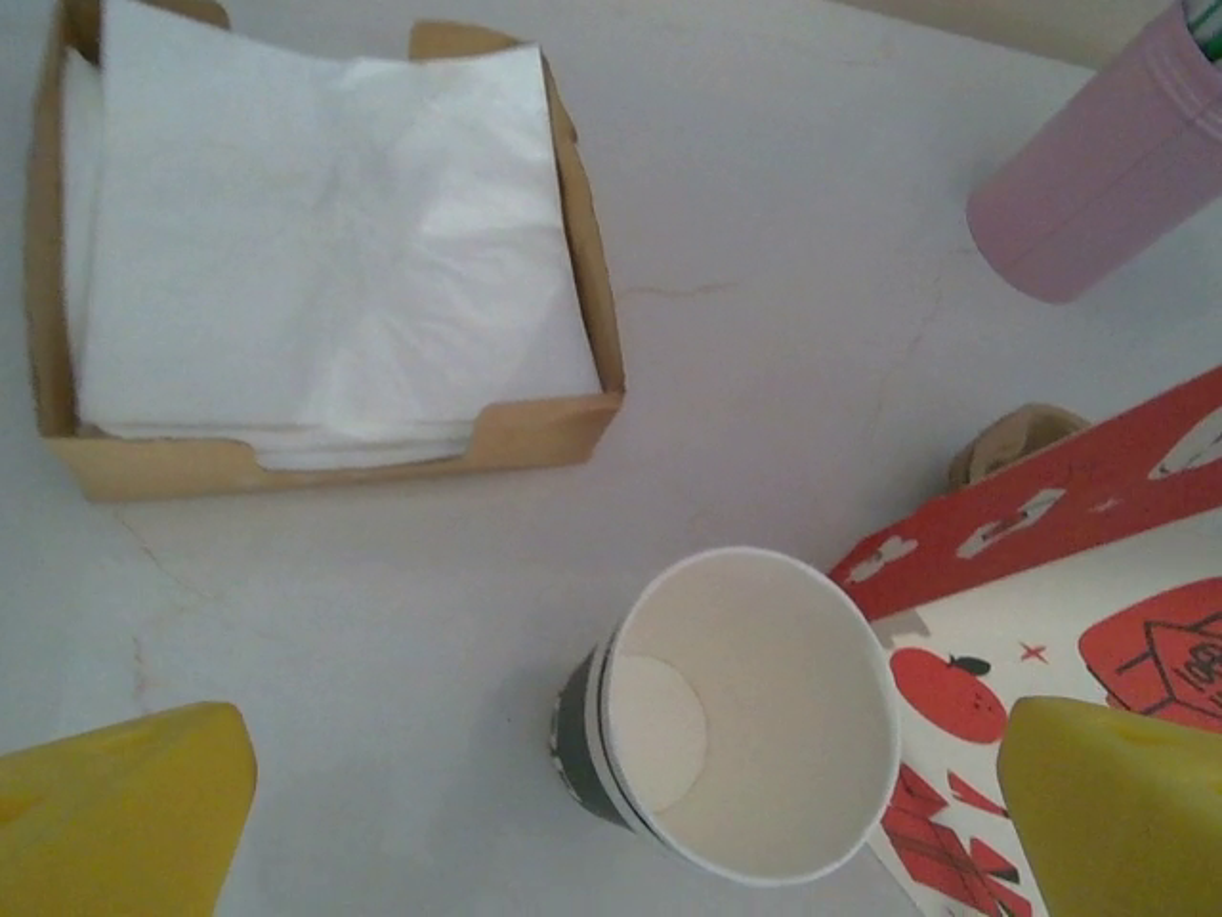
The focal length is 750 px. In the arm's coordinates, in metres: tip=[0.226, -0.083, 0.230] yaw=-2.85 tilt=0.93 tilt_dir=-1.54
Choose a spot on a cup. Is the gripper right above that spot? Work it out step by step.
Cup: pixel (745, 715)
Spot straight below the gripper: (437, 785)
Error right in the picture ≈ 0.105 m
Error up in the picture ≈ 0.023 m
Picture right, in the arm's axes = (cos(yaw), sin(yaw)) = (cos(-2.85), sin(-2.85)) = (-0.958, -0.287)
Picture up, in the arm's axes = (-sin(yaw), cos(yaw)) = (0.287, -0.958)
Move = error right × picture right + error up × picture up = 0.105 × (-0.958, -0.287) + 0.023 × (0.287, -0.958) = (-0.094, -0.052) m
New position = tip + move = (0.226, -0.083) + (-0.094, -0.052) = (0.132, -0.135) m
Distance to move = √((-0.094)² + (-0.052)²) = 0.107 m
Lined up (within 0.02 m)? 0.107 ≥ 0.02, so no
